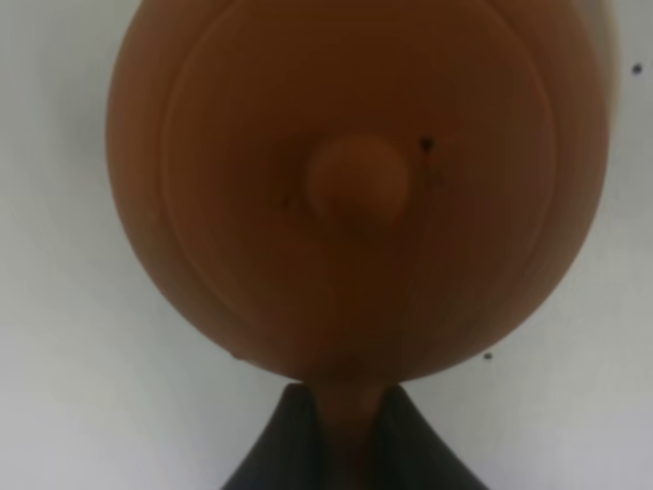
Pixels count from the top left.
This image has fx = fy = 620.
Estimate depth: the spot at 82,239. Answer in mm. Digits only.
191
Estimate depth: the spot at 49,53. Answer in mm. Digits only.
175
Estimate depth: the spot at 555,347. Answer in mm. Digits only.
168
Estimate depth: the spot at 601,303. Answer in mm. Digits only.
162
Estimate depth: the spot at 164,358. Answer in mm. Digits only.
196
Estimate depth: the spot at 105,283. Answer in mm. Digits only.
194
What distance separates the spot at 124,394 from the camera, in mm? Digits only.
205
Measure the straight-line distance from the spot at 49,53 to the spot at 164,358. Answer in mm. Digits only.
96
